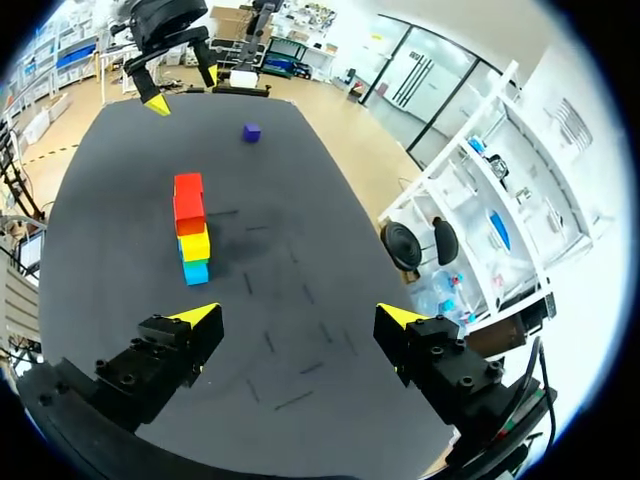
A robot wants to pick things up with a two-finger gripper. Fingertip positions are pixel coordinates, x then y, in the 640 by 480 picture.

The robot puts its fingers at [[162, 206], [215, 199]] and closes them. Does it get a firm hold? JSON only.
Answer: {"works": true}

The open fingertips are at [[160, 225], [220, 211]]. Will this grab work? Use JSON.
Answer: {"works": true}

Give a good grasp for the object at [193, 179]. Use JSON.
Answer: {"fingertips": [[167, 224], [213, 219]]}

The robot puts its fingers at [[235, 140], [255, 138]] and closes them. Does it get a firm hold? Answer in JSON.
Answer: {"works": false, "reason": "finger_hits_object"}

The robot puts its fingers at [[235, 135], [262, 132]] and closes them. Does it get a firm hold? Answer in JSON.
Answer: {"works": true}

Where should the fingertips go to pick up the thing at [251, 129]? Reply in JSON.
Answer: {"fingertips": [[239, 132], [262, 138]]}

